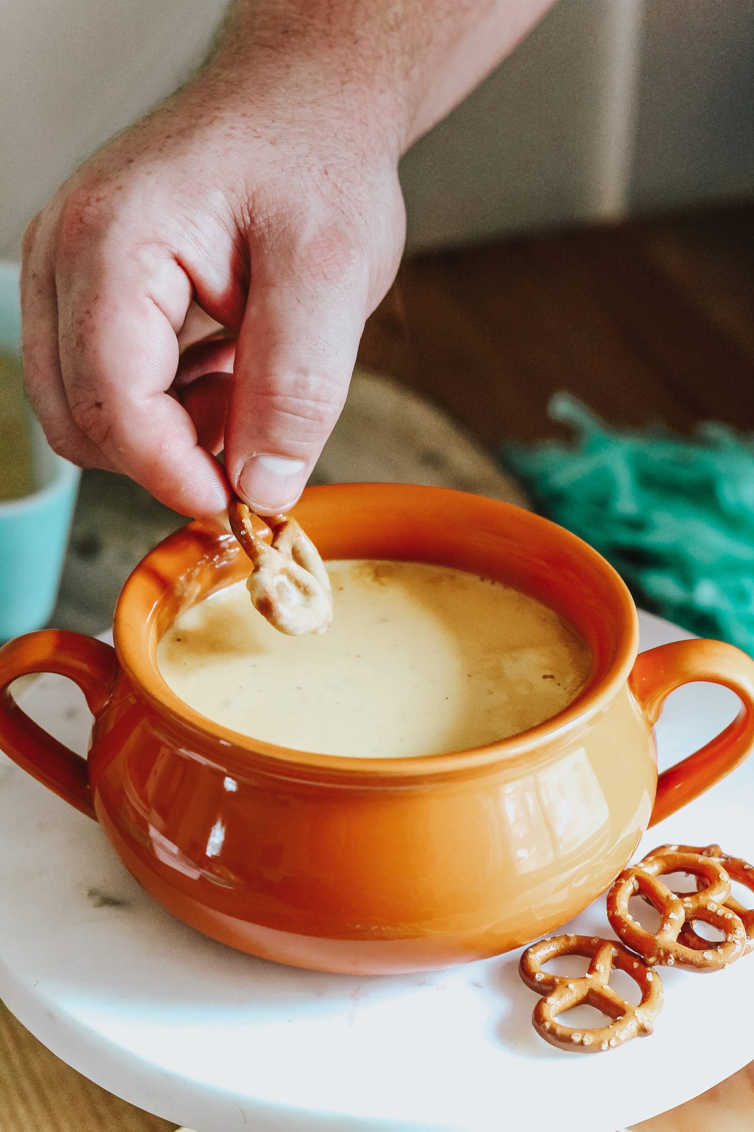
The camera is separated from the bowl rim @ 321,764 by 16.1 inches.
